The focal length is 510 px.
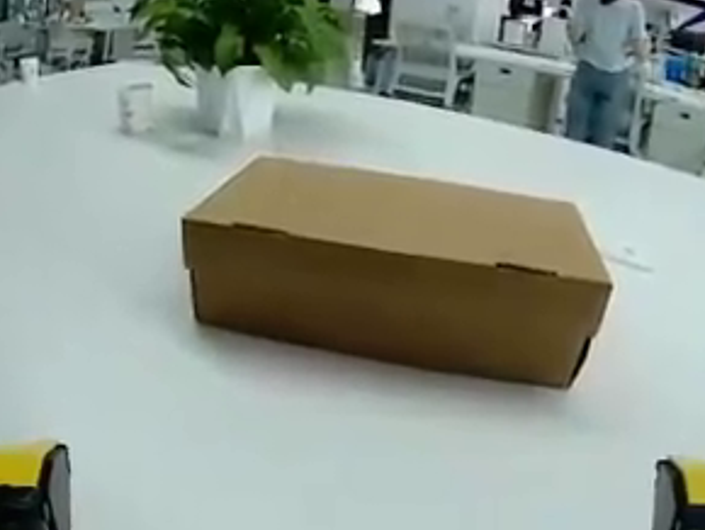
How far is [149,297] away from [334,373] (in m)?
0.176

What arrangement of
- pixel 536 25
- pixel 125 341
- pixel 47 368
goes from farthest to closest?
pixel 536 25, pixel 125 341, pixel 47 368

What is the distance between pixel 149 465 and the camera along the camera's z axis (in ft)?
0.865

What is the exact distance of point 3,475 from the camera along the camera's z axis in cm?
8.3

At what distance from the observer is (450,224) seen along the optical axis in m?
0.368

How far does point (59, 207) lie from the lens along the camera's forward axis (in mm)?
556

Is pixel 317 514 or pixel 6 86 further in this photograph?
pixel 6 86

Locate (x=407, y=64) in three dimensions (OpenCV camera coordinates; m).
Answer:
(0.387, -1.415, 3.427)

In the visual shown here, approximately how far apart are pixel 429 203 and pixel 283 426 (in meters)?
0.206

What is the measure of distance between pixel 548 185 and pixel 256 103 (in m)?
0.515

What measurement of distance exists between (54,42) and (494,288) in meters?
5.677

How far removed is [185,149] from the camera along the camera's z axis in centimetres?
78.2

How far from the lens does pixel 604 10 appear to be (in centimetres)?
230.1

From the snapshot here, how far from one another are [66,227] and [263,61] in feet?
1.310

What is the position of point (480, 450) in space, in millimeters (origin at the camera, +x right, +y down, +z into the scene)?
(78, 116, 296)

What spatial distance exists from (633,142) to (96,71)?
9.665ft

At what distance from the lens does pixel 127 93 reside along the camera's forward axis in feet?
2.738

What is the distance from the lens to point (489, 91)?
3.156 metres

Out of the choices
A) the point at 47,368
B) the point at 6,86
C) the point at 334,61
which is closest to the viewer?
the point at 47,368

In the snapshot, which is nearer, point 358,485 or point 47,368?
point 358,485

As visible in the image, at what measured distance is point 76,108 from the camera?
1.037 meters

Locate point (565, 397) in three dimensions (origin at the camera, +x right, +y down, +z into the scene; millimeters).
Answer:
(152, 98, 340)

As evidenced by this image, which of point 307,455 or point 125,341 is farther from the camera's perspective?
point 125,341
